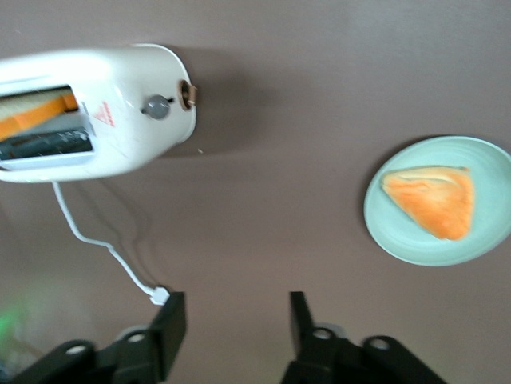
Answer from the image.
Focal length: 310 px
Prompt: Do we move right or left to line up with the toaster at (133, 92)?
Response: left

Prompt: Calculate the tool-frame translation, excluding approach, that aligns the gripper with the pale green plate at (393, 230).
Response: right: 21.1 cm and down: 4.2 cm

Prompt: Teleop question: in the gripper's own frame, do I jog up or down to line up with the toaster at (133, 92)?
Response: up

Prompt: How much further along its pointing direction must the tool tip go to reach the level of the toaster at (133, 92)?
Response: roughly 15.9 cm

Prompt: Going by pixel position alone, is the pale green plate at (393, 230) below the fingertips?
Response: no

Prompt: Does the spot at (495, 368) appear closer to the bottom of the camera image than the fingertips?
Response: yes

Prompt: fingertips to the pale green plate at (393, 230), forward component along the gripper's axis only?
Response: roughly 30.7 cm

